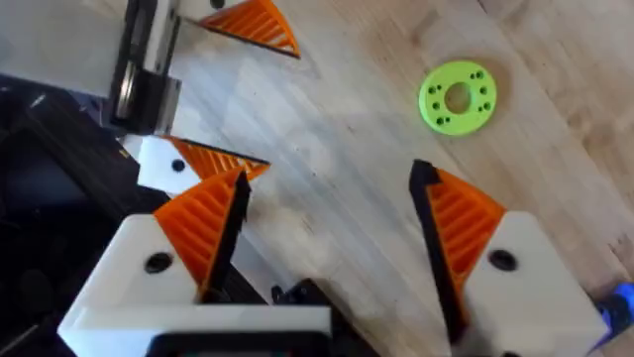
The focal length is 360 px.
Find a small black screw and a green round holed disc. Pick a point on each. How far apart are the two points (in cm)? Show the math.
Small black screw: at (159, 262), depth ≈ 14.0 cm
Green round holed disc: at (463, 73), depth ≈ 42.6 cm
Gap in the image plane ≈ 27.4 cm
Depth gap = 42.6 - 14.0 = 28.6 cm
Straight-line distance = √(gap in the image plane² + depth gap²) = √(27.4² + 28.6²) = 39.6 cm
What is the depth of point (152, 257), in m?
0.140
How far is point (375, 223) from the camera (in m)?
0.476
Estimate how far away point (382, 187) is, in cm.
46.8
